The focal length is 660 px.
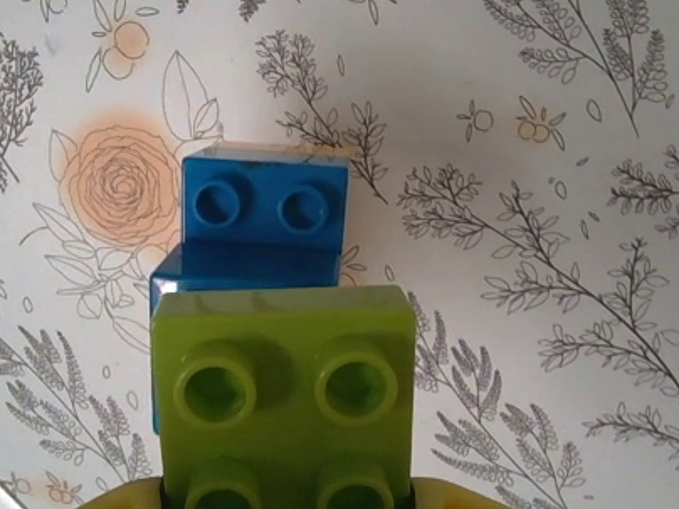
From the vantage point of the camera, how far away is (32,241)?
0.674ft

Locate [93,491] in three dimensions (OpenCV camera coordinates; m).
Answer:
(-0.089, 0.086, 0.228)

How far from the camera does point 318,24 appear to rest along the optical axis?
0.188 m

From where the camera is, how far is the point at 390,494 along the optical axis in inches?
3.17

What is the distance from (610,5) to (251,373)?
0.527ft

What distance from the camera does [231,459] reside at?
8.0cm

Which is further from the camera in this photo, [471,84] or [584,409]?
[584,409]

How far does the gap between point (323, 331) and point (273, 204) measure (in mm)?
53

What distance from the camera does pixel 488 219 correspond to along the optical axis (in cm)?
20.1

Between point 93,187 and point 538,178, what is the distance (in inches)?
5.33

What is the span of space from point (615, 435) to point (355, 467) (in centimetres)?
16.6

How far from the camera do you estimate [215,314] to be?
0.253 ft

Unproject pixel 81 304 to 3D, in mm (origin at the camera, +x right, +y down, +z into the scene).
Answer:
(-86, 17, 211)

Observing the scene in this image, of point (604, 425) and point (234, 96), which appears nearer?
point (234, 96)

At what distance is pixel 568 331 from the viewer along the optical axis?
0.686 ft

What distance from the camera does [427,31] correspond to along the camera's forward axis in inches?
7.41

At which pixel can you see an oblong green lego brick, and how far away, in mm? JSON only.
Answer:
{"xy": [281, 417], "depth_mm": 80}

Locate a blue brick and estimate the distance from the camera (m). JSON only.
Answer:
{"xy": [266, 217], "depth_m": 0.128}
